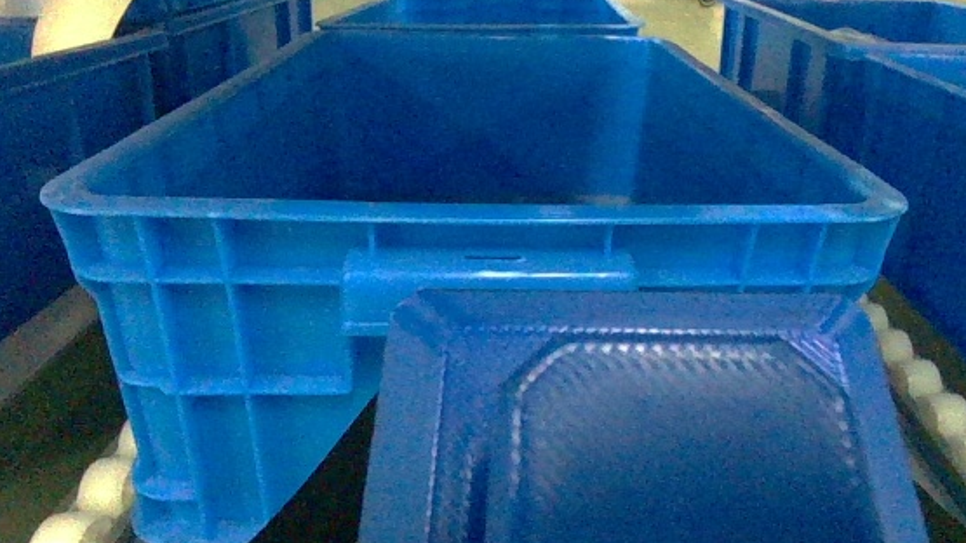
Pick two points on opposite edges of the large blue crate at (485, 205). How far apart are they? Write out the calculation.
True span ≈ 33.9 cm
Opposite edges: (111, 356), (751, 99)
Span in pixels = √((751 - 111)² + (356 - 99)²) = 690 px
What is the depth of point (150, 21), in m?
0.63
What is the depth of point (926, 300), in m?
0.49
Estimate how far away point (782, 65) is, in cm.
78.5
